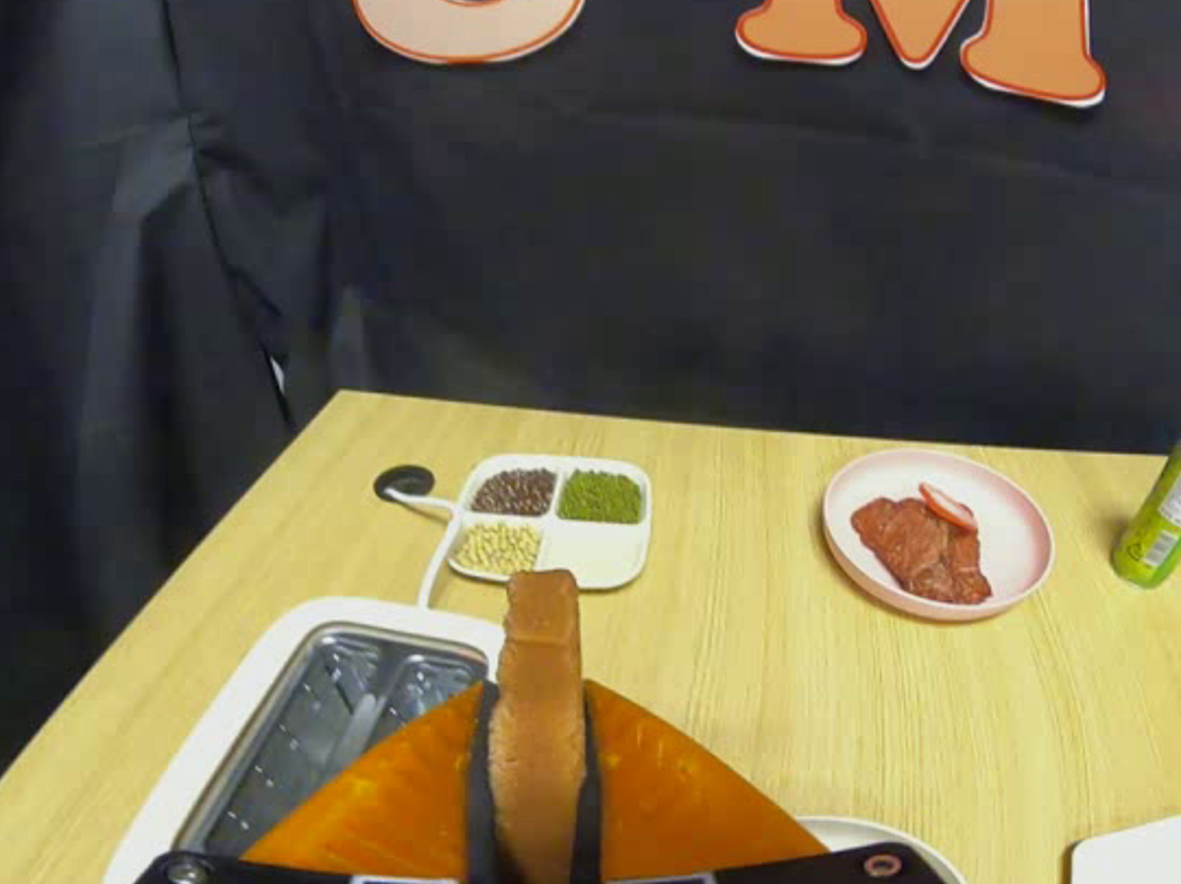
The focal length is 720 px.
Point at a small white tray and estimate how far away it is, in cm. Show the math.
Position in the image: (599, 551)
Edges: (457, 513), (650, 527)
Apparent span = √((650 − 457)² + (527 − 513)²) = 194 px
Physical span ≈ 15.3 cm
Depth = focal length × physical span ÷ apparent span = 720 × 15.3 ÷ 194 = 56.8 cm
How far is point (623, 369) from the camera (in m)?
0.833
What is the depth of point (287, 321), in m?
0.946
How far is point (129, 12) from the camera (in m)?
0.625
